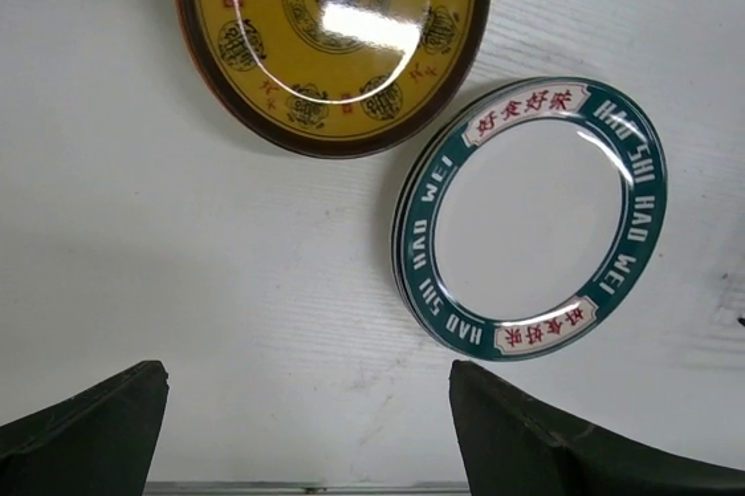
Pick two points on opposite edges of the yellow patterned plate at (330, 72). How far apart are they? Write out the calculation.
Actual span ≈ 13.4 cm
Opposite edges: (202, 73), (465, 73)
Span in pixels = 465 − 202 = 263 px
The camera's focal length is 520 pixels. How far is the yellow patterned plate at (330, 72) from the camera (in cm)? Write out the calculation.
Depth = focal length × actual span ÷ span in pixels = 520 × 13.4 ÷ 263 = 26.5 cm
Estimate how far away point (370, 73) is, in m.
0.267
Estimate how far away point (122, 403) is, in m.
0.120
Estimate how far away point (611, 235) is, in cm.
34.9
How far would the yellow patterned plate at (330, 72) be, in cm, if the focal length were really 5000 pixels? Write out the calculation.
Depth = focal length × actual span ÷ span in pixels = 5000 × 13.4 ÷ 263 = 254.8 cm
